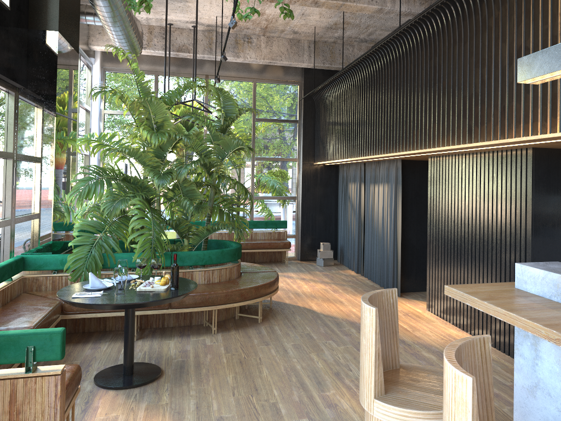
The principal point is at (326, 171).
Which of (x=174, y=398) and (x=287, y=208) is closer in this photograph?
(x=174, y=398)

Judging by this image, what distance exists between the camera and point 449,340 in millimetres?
5217

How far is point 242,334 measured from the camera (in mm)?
5283

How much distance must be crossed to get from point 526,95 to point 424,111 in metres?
1.72

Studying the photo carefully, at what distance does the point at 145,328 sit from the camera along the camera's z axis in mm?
5439

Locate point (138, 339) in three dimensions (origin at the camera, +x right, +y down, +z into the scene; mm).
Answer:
(-1967, 1749, 5082)

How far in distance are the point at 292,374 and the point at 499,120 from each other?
9.25 ft

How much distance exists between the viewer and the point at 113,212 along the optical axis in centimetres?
535

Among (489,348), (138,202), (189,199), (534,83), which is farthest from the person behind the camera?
(189,199)

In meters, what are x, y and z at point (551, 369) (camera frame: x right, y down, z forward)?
(1.24, 1.09, 2.67)

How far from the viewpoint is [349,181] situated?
9.49 metres

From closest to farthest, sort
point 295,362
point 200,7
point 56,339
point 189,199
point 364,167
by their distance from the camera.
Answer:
point 56,339, point 295,362, point 189,199, point 200,7, point 364,167

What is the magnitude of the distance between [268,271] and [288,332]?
4.04 ft

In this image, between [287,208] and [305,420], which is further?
[287,208]

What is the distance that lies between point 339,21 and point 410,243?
13.0 feet

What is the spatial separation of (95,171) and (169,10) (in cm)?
353

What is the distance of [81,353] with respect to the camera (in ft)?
15.2

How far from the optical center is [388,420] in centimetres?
212

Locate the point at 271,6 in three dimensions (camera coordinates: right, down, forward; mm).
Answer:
(-886, -2627, 7737)

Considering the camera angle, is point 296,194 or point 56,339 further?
point 296,194

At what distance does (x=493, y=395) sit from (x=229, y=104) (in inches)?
212

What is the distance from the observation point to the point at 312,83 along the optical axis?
1026 centimetres

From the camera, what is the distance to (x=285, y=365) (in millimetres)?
4413
